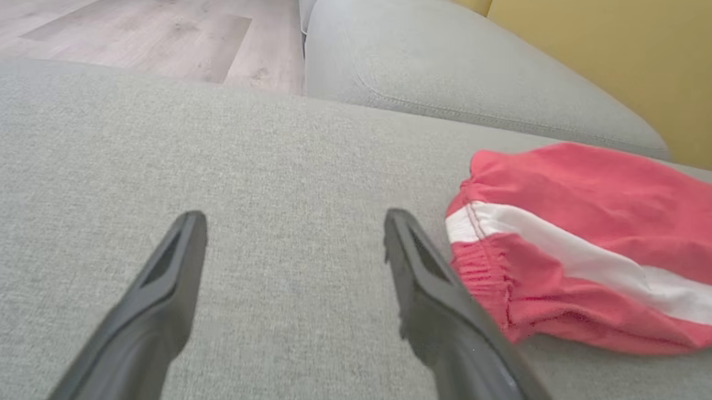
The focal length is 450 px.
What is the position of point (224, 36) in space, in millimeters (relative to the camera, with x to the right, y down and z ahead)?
(-573, -724, 1894)

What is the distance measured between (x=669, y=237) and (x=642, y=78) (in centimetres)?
78.5

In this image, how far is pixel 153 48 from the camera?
5.155 feet

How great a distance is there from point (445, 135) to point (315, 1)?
1.28m

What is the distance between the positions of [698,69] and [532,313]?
833 millimetres

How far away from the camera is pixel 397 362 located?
214 mm

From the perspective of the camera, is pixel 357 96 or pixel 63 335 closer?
pixel 63 335

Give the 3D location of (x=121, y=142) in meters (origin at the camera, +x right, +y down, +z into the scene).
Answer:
(-0.167, -0.041, 0.300)

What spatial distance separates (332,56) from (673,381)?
0.80 metres

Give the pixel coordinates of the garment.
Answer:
(613, 242)

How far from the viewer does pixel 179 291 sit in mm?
79

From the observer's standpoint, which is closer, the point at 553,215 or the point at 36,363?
the point at 36,363

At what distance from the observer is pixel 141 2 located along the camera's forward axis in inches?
81.36

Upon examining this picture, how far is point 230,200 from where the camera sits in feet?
0.90

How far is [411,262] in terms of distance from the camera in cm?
9.1

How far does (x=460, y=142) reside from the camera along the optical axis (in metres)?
0.44

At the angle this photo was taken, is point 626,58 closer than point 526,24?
Yes

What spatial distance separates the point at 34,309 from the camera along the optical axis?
0.597 feet
